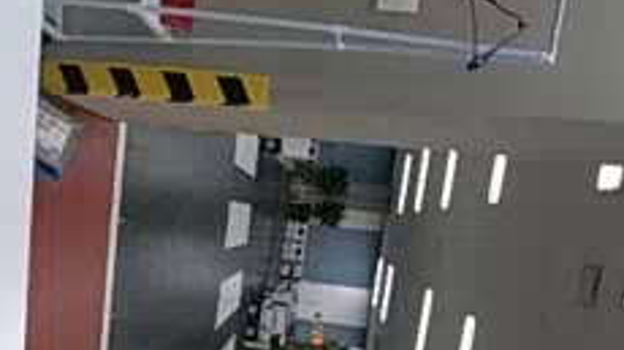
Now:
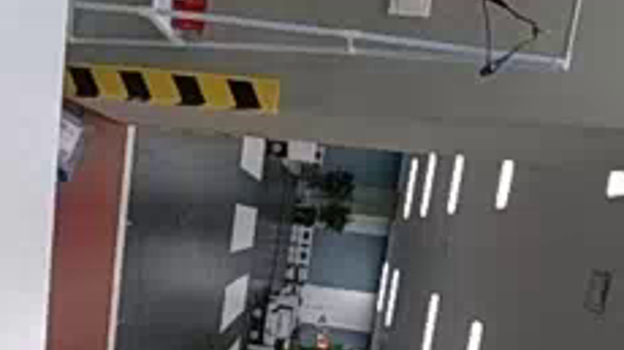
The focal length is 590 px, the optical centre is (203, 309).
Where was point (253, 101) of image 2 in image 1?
[243, 98]
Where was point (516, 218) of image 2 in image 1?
[509, 213]
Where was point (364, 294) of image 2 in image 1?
[359, 290]
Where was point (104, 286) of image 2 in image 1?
[97, 283]
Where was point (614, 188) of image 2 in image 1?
[604, 182]
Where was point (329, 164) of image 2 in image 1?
[323, 160]
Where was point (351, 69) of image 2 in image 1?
[340, 64]
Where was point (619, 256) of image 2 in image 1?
[609, 248]
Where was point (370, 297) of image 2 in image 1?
[365, 292]
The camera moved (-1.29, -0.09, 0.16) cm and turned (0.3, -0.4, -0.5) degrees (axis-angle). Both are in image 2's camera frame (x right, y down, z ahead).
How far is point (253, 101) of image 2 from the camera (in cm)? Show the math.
Same point in image 1: (243, 98)
Lens distortion: small
Without the rotation = (243, 98) rotated by (-0.3, 0.4, 0.5) degrees = (249, 102)
Shift in x = 249 - 253 = -4 px, too small to triangulate
Depth ≈ 193.2 cm
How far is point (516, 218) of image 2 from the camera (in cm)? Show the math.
Same point in image 1: (509, 213)
Lens distortion: small
Without the rotation = (509, 213) rotated by (-0.3, 0.4, 0.5) degrees = (515, 219)
Shift in x = 515 - 516 = -1 px, too small to triangulate
Depth ≈ 531.6 cm
